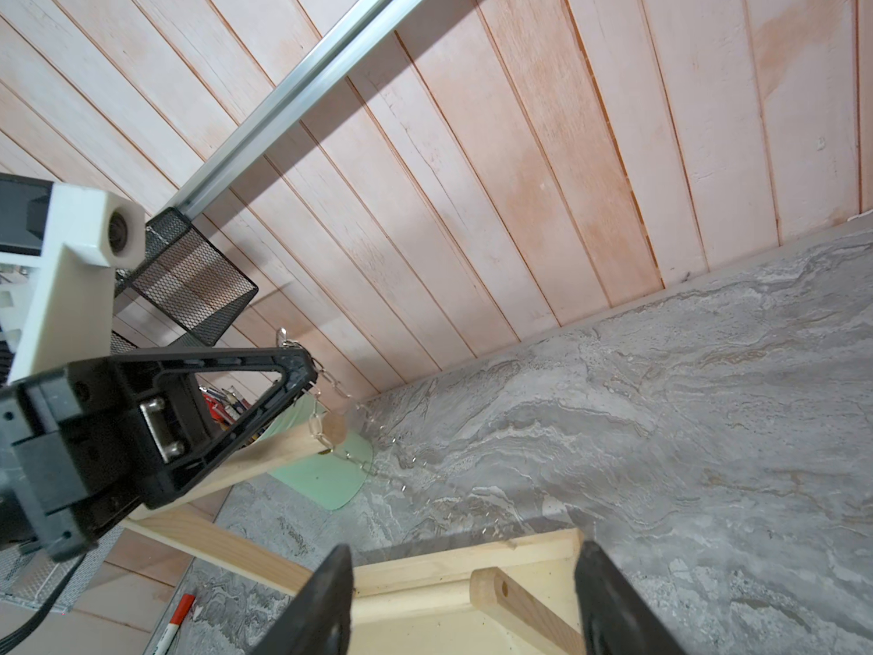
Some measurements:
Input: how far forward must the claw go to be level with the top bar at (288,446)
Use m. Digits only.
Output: 0.110
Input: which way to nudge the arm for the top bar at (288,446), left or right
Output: left
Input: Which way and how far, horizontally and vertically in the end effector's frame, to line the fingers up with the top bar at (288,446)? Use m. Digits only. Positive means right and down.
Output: (-0.103, 0.060)
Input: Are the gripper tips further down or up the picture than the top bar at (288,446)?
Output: down
